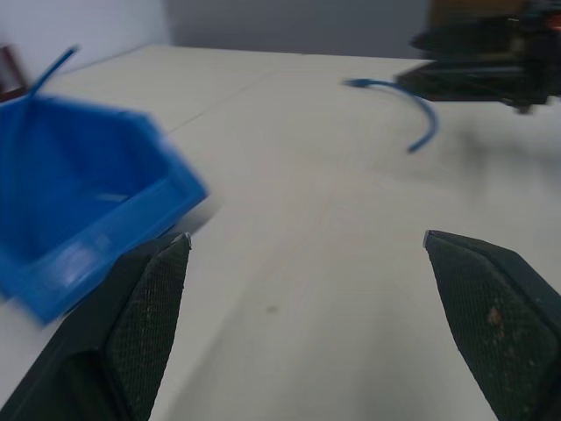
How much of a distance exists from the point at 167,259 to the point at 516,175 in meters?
0.28

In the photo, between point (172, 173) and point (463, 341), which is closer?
point (463, 341)

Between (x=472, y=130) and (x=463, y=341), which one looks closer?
(x=463, y=341)

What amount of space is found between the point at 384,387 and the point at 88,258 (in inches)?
5.73

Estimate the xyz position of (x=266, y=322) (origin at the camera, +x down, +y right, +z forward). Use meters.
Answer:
(0.054, -0.007, 0.169)

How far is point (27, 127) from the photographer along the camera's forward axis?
0.24 metres

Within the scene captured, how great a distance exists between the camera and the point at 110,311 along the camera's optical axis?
2.43 inches

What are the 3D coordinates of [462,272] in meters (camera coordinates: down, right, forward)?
(0.014, 0.043, 0.082)

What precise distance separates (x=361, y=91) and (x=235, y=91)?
0.558ft

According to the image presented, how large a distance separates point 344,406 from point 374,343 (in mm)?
27

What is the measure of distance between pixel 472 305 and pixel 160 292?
70 millimetres

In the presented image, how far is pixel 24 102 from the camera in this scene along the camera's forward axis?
240mm

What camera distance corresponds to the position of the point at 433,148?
0.30 metres

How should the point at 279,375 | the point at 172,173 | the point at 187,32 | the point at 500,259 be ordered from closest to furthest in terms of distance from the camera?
1. the point at 500,259
2. the point at 279,375
3. the point at 172,173
4. the point at 187,32

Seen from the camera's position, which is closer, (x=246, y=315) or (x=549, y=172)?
(x=246, y=315)

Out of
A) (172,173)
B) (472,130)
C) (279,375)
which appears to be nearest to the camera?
(279,375)

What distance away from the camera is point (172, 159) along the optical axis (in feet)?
0.74

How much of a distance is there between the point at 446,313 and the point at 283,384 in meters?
0.08

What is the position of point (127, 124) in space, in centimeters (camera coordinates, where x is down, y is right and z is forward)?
(-6.0, -10.4, 23.5)

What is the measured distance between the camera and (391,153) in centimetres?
30.2

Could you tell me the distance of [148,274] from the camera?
72mm

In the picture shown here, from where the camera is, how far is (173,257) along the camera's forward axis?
88mm

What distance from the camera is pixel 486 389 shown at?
7.3 cm
